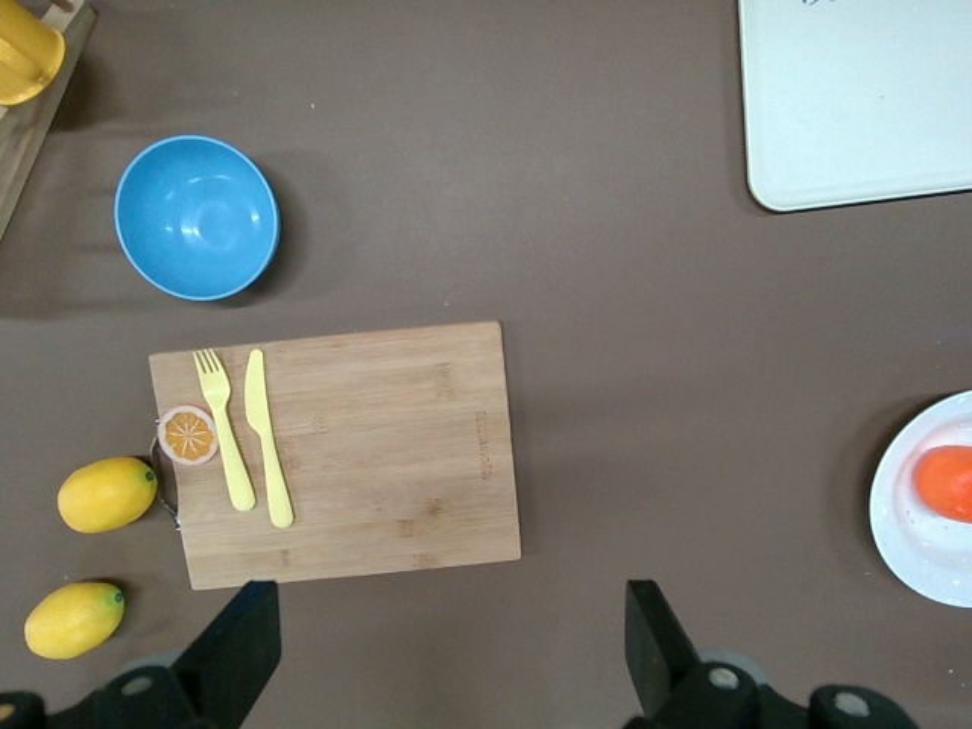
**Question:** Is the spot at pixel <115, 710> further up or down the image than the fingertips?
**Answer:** Down.

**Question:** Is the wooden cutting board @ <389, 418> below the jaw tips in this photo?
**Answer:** No.

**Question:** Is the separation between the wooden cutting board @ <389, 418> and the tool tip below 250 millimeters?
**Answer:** No.

